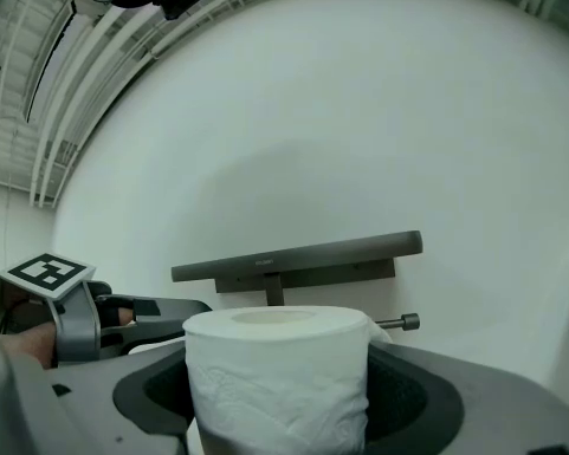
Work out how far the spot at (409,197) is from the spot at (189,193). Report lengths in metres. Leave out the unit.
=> 0.435
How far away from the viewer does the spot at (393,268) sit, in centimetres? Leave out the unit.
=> 20.6
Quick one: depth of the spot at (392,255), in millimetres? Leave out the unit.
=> 128
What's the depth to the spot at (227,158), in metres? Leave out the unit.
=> 0.374
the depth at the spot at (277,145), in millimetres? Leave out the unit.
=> 338
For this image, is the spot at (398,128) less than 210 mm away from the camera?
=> No
